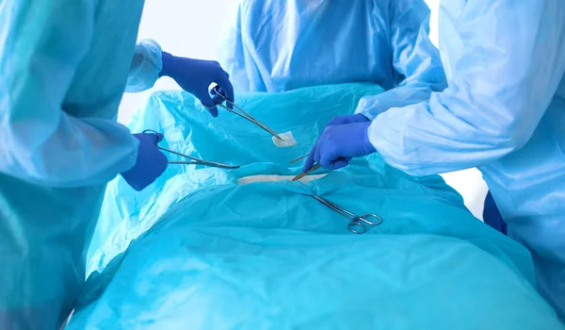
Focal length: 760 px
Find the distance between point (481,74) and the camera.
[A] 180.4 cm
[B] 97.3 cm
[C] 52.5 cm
B
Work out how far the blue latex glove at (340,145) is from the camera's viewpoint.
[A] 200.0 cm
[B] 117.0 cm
B
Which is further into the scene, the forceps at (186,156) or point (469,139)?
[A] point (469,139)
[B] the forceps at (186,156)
B
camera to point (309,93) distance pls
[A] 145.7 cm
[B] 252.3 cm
A
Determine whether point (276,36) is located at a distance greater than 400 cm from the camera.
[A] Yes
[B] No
B
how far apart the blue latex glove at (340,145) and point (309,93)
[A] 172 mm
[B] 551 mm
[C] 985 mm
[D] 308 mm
D
